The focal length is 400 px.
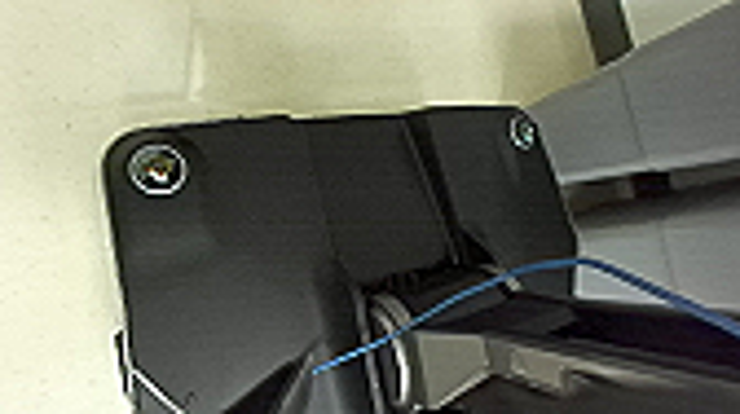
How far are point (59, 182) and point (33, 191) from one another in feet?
0.116

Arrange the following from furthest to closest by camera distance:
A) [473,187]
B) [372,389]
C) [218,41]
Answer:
[218,41]
[473,187]
[372,389]

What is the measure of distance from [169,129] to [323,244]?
0.214 metres

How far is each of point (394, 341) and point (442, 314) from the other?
0.055 m

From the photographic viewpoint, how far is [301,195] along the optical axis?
0.480 metres

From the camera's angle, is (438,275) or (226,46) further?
(226,46)

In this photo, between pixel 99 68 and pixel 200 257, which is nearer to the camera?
pixel 200 257

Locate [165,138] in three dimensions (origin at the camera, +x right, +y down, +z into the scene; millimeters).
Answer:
(-221, -74, 433)

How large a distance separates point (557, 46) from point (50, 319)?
1.358 m

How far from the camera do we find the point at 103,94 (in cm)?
66.5

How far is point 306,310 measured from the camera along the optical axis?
447 millimetres

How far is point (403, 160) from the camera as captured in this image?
60.0 cm

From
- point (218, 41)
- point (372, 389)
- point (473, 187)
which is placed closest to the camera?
point (372, 389)

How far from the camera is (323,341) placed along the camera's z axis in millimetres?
443

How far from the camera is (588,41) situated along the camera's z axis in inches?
48.92

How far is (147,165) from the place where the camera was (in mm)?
418

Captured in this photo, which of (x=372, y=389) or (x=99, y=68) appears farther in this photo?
(x=99, y=68)

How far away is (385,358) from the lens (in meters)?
0.412

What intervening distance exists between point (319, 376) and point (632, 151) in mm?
732

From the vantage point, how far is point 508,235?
0.596 metres

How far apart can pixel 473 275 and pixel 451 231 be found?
120 mm

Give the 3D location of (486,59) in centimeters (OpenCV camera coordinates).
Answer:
(31.1, -39.2, 106.0)

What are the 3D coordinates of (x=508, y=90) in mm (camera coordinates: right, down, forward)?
(376, -316, 1078)
